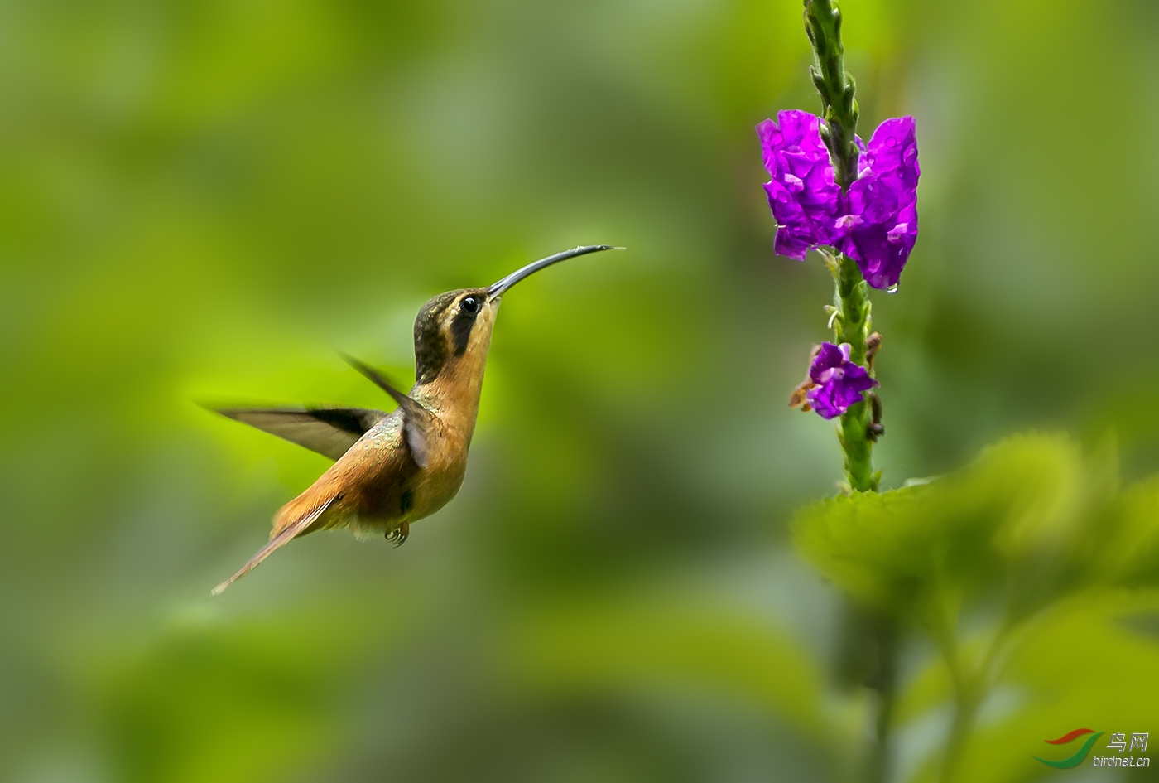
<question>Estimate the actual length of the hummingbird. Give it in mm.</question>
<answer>95 millimetres</answer>
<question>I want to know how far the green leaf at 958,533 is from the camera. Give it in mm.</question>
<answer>218 millimetres</answer>
